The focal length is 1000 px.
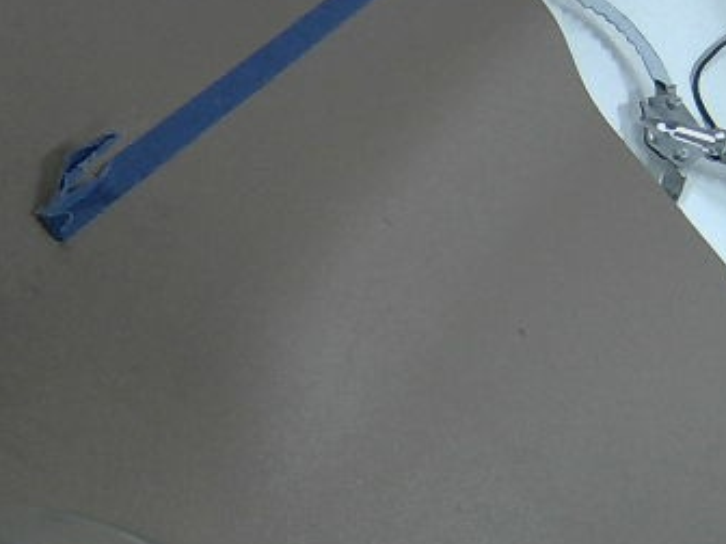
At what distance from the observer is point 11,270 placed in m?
0.24

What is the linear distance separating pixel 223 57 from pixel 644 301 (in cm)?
18.7

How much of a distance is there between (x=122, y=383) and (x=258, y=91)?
0.11 meters

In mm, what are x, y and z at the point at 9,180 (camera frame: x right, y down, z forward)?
(-91, -24, 254)

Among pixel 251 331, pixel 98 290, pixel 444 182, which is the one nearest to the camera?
pixel 98 290

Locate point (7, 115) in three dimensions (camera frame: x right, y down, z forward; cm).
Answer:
(-9.4, -4.1, 26.1)

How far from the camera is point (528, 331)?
1.146 feet

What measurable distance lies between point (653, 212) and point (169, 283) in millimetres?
228

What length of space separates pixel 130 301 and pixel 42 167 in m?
0.04

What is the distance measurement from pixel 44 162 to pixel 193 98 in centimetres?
5.6

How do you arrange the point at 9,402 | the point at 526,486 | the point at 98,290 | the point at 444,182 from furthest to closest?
the point at 444,182 > the point at 526,486 > the point at 98,290 > the point at 9,402

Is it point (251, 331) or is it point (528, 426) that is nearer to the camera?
point (251, 331)

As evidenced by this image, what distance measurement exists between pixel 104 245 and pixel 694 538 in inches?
9.13

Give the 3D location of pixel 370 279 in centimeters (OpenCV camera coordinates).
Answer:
(0.2, 0.2, 31.5)

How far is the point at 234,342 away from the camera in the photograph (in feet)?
0.91

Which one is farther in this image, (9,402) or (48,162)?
(48,162)

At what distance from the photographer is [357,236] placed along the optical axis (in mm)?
319

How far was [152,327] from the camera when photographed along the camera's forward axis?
0.862ft

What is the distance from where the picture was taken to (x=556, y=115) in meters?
0.41

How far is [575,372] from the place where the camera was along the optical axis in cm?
35.6

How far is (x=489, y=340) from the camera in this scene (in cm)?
33.7

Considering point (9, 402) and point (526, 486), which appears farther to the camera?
point (526, 486)

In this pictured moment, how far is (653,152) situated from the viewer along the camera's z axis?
54.6 cm
